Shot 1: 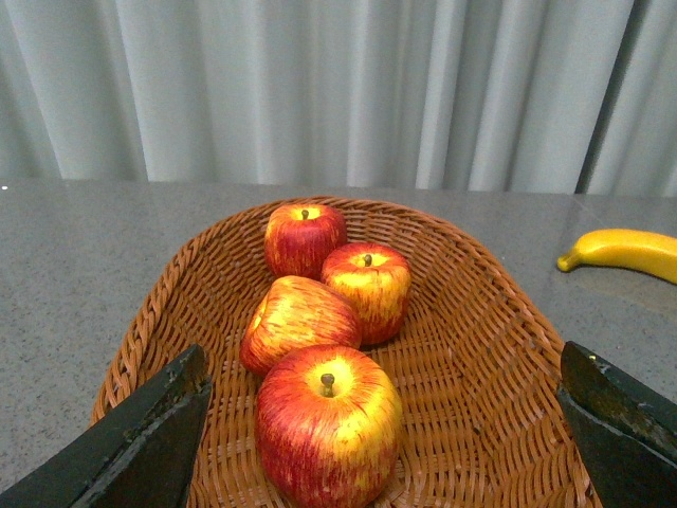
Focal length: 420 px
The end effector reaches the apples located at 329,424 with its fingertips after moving 1.2 cm left, 7.8 cm down and 4.0 cm forward.
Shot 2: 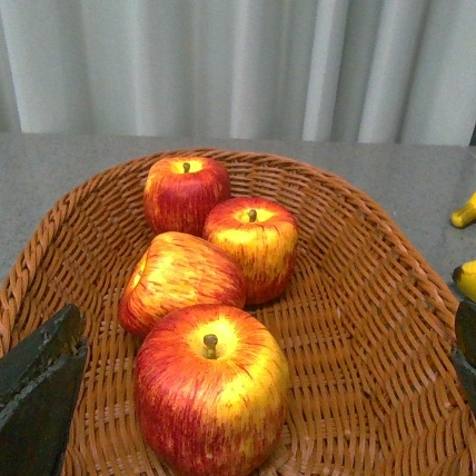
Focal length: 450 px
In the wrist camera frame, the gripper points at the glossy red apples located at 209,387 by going down.
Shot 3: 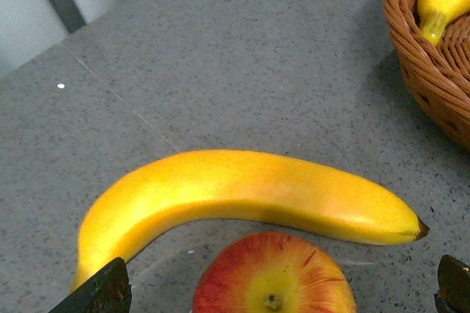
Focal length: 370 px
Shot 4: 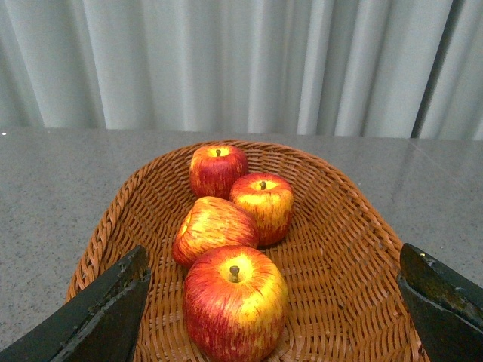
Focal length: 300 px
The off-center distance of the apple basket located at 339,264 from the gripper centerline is 8.2 cm right.
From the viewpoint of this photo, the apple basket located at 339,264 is 27.6 cm away.
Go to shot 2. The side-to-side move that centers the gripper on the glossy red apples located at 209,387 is 1.3 cm left.
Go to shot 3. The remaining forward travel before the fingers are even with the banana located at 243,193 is 9.4 cm.
